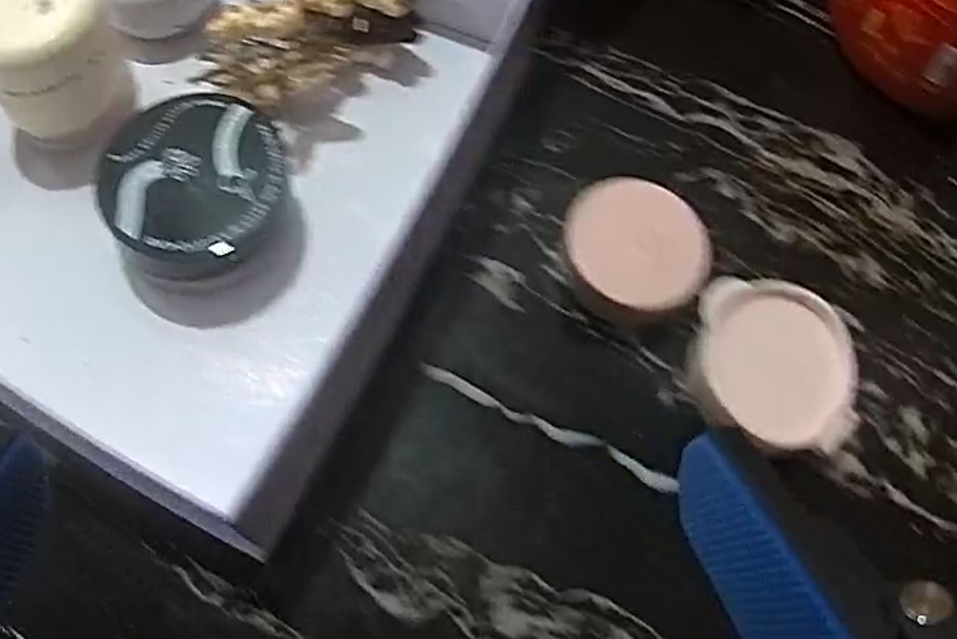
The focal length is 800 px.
- Suppose the white-lidded jar at column 45, row 50 stays put and the black round powder jar at column 189, row 186 is blown away from it. Would the black round powder jar at column 189, row 186 drift to the right in the photo?
- Yes
- If the white-lidded jar at column 45, row 50 were moved slightly leftward in the frame, would it get farther from the black round powder jar at column 189, row 186 in the image?
- Yes
